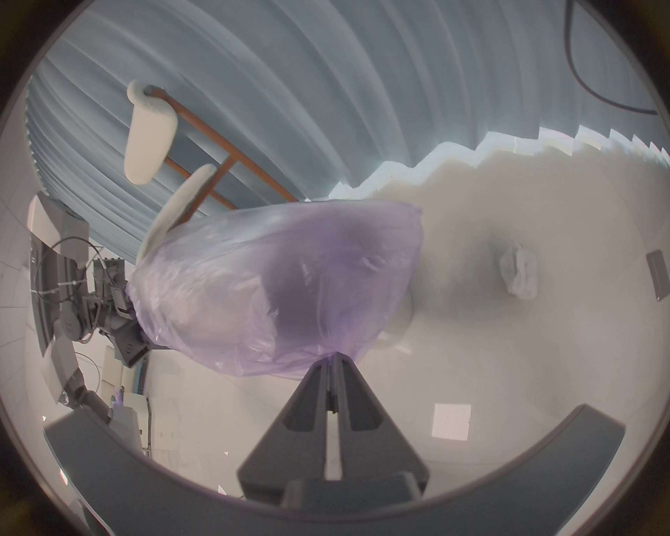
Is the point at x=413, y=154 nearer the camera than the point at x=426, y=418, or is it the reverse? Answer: the point at x=426, y=418
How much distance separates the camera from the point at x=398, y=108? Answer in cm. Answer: 35.7 cm
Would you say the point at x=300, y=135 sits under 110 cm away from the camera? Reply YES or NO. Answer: YES
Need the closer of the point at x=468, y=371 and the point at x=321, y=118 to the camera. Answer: the point at x=468, y=371
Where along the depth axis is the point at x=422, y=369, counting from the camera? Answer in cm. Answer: 29.6 cm
